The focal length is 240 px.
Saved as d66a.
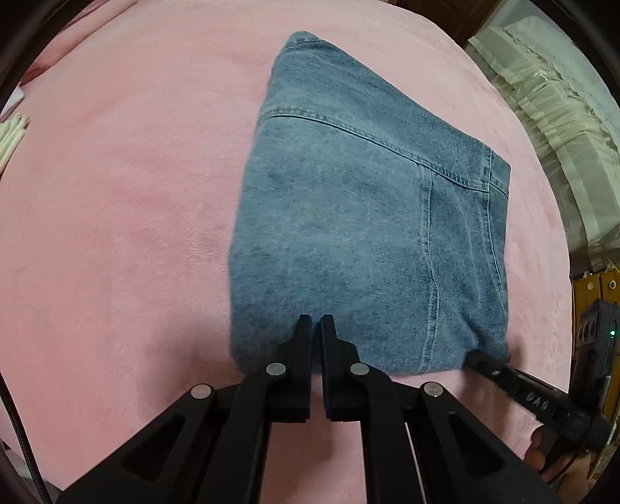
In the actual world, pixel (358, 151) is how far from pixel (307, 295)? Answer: roughly 5.0 inches
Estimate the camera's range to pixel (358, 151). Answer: roughly 7.3 inches
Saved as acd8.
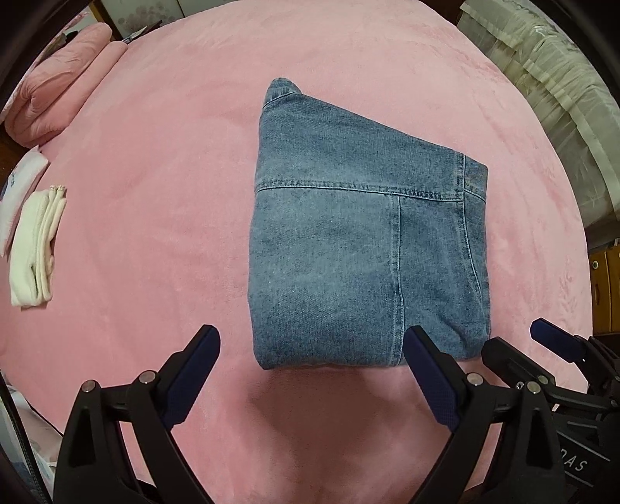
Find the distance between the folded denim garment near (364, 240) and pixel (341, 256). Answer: roughly 1.2 inches
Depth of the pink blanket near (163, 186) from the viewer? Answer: roughly 11.9 inches
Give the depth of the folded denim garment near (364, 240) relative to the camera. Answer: roughly 9.4 inches
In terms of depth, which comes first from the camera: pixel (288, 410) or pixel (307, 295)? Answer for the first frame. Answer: pixel (288, 410)
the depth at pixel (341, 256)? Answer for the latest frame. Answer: roughly 9.3 inches
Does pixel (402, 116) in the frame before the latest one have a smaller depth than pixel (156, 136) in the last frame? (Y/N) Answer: Y
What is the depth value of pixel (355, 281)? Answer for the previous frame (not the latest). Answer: roughly 6.4 inches
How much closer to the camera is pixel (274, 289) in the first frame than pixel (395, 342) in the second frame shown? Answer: 2.6 inches
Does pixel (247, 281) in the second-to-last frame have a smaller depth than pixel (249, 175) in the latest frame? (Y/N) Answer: Y
